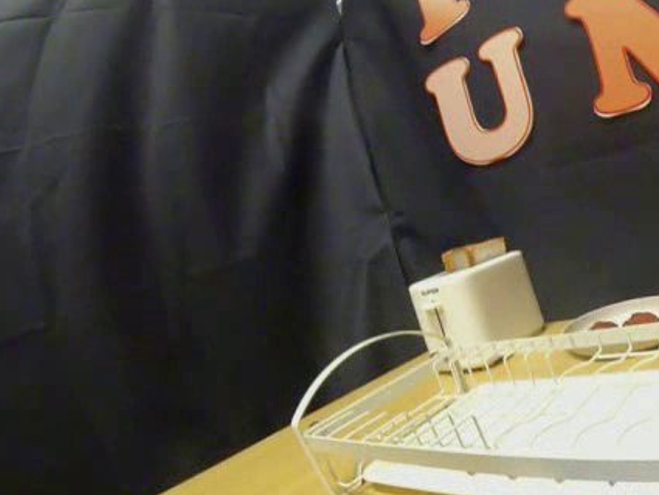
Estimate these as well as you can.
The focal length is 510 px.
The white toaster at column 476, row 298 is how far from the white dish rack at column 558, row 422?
0.308 m or so.
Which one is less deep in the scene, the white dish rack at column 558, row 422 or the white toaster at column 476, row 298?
Pretty sure it's the white dish rack.
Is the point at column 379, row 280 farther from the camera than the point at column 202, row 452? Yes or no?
Yes.
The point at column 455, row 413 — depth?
The camera is 0.540 m from the point at column 455, row 413.
